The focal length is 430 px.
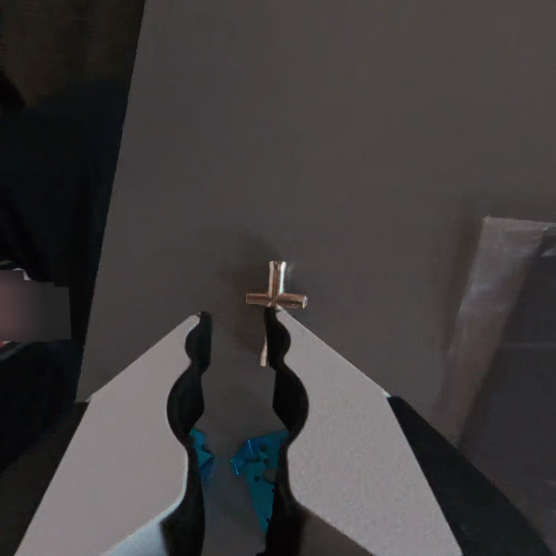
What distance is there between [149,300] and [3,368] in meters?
0.240

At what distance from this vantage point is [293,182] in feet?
0.638

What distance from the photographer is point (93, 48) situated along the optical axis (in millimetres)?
1044

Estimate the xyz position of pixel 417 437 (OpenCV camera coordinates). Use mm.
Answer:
(28, 32, 83)

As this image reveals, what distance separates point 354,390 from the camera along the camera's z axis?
9.7 cm

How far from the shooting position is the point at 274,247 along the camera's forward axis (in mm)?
194

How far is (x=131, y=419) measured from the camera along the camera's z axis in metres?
0.084

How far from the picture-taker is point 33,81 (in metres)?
1.078

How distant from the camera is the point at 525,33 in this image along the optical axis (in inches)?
7.06

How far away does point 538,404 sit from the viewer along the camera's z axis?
166mm

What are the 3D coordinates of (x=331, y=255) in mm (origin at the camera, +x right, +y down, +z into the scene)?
(22, -7, 189)

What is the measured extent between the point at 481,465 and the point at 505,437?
0.047 ft

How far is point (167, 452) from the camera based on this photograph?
0.248 feet

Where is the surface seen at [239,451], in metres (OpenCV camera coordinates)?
(-0.018, 0.083, 0.190)
